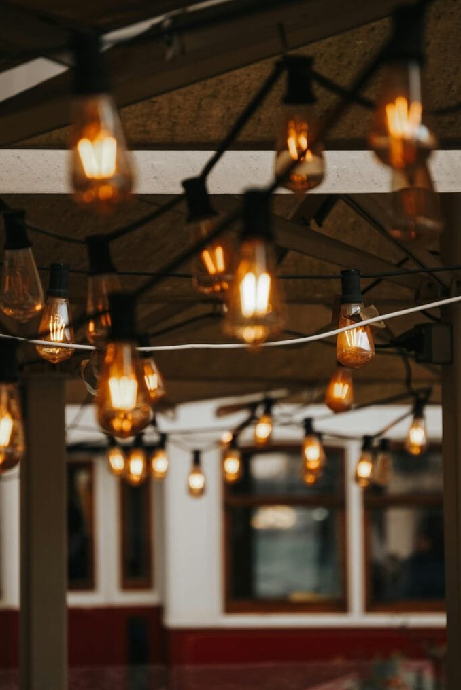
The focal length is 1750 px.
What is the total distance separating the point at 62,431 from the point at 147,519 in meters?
10.4

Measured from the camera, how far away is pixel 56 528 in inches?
383

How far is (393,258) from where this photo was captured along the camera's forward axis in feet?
33.5

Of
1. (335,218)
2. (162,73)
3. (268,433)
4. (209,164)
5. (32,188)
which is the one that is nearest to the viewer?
(209,164)

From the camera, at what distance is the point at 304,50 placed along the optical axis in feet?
20.8

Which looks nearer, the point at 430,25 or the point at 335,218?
the point at 430,25

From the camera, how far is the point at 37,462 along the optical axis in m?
9.83

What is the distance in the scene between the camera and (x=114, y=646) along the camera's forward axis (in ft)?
65.9

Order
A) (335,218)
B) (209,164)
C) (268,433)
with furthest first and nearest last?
(268,433)
(335,218)
(209,164)

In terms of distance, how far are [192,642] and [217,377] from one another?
300 inches

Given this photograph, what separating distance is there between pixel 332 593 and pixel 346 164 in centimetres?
1400

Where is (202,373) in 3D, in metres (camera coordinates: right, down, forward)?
(-0.20, 0.20, 12.21)

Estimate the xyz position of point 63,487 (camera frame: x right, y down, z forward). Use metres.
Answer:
(-0.93, 0.80, 9.79)

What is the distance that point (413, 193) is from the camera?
3.48m

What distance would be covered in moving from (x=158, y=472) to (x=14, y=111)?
350 inches

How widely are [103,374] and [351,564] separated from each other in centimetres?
1600

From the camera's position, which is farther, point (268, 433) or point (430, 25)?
point (268, 433)

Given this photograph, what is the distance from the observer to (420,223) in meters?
3.64

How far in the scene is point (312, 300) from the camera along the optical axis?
9.66 meters

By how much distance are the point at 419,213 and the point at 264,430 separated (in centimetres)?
928

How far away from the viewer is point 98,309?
15.9 feet

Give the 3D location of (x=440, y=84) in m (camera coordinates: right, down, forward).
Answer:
(0.79, -0.97, 6.53)

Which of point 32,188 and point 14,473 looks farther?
point 14,473
